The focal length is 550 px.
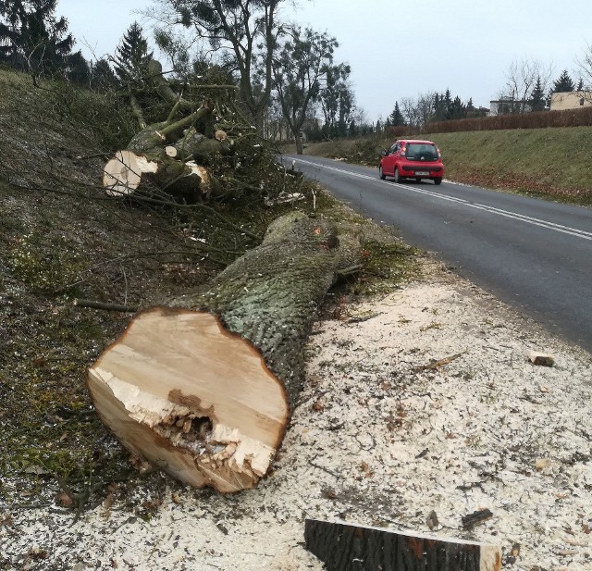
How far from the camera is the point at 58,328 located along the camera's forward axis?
4.40 metres

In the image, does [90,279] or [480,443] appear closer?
[480,443]

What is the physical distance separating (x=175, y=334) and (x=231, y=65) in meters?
20.2

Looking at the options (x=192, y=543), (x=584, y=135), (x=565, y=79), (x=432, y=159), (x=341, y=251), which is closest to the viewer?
(x=192, y=543)

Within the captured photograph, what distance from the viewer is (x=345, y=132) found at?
5891 centimetres

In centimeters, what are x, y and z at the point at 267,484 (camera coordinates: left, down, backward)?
(16, 115, -318)

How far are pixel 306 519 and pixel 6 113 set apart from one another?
9.23m

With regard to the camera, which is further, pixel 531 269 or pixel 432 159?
pixel 432 159

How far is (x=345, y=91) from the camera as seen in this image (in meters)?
58.7

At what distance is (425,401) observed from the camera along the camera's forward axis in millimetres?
3732

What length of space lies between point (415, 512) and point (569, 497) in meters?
0.82

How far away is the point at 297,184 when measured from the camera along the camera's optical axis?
35.7ft

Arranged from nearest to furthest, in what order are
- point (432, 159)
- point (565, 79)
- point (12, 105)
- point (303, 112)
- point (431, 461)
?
point (431, 461), point (12, 105), point (432, 159), point (303, 112), point (565, 79)

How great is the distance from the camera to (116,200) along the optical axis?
7.40 meters

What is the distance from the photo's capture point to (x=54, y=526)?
2768 millimetres

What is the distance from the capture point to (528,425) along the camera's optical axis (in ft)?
11.4

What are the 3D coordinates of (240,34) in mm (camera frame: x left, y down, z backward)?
(3280, -14938, -32750)

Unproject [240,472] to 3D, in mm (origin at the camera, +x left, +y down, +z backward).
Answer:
(305, 1018, -2994)

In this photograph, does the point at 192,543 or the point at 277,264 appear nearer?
the point at 192,543

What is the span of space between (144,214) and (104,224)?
3.30 ft

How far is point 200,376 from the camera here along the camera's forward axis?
3.19m

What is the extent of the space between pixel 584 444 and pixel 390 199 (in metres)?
11.0

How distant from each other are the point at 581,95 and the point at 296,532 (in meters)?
35.1
